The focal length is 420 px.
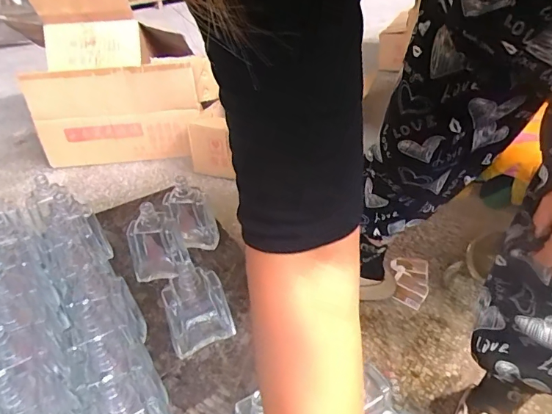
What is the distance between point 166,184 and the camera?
142.6cm

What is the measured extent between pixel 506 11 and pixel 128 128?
1.263m

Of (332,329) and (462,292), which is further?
(462,292)

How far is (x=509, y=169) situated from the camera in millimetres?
648

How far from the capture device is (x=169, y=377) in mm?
692

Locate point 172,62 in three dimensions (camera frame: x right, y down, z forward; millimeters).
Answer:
(-337, -473, 1379)

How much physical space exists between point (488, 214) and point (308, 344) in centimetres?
107.7

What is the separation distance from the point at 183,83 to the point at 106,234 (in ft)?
2.113

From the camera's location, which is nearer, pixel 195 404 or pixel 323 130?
pixel 323 130

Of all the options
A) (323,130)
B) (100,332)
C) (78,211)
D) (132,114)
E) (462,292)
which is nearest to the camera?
(323,130)

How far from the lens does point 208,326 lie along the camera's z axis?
0.760 m

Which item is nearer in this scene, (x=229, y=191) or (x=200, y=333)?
(x=200, y=333)

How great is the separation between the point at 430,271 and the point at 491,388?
1.219ft

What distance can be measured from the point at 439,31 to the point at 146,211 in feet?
1.860

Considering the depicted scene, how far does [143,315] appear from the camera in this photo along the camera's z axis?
786 mm

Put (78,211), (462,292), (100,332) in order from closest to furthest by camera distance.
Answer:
(100,332)
(78,211)
(462,292)

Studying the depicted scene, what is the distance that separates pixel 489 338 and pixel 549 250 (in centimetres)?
20.4

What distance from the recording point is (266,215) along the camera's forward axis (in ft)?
0.883

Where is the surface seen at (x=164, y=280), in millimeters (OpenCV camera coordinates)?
(-230, 151, 866)

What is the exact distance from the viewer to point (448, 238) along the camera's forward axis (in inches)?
45.23

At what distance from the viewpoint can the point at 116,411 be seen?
0.505m

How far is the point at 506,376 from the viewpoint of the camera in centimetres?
56.4

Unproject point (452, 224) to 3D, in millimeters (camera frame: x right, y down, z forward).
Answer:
(487, 50, 1164)
